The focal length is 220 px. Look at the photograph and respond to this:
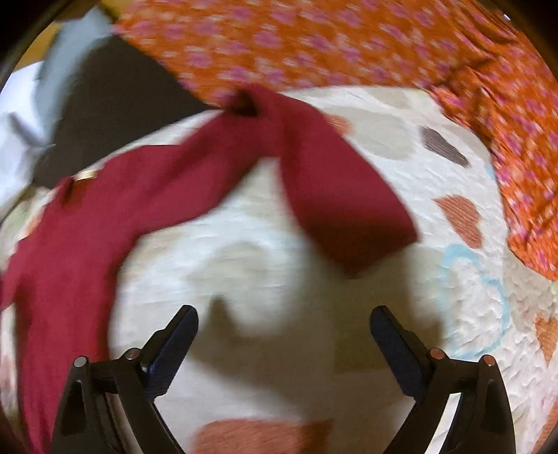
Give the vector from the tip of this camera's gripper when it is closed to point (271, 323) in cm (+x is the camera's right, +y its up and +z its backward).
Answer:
(-0.7, -1.1, 0.0)

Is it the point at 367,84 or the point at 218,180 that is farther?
the point at 367,84

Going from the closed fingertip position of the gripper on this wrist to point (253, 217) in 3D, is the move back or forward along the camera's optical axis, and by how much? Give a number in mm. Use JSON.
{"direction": "forward", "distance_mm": 42}

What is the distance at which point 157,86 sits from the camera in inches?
9.33

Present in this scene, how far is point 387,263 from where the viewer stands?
14.2 centimetres

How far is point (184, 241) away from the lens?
6.54 inches

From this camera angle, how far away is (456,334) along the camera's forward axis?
10.6cm

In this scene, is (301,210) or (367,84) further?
(367,84)

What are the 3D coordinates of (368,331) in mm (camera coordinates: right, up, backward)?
(57, -54, -123)

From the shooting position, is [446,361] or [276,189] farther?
[276,189]

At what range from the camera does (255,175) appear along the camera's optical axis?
19.5 cm

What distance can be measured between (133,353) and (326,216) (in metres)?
0.147

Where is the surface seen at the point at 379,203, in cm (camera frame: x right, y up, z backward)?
(8.0, 3.5, -15.7)

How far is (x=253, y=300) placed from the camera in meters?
0.138

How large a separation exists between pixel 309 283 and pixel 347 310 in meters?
0.031

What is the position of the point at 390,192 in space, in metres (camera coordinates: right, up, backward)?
(0.094, 0.046, -0.162)

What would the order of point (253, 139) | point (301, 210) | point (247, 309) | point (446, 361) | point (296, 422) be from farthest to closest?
point (253, 139), point (301, 210), point (247, 309), point (296, 422), point (446, 361)

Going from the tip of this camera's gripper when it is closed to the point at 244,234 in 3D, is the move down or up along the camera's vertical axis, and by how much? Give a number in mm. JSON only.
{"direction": "up", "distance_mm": 46}

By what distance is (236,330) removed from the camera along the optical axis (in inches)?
5.05

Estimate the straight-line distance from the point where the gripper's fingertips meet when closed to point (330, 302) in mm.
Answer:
32

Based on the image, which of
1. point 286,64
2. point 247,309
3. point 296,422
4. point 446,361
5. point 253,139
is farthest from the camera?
point 286,64

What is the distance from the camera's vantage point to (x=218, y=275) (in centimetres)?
14.9

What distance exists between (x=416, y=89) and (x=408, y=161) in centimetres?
24.3

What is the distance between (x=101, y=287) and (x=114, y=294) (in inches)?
0.56

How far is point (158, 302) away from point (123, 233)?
0.080 m

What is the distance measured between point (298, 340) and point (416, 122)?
335 mm

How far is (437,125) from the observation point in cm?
24.0
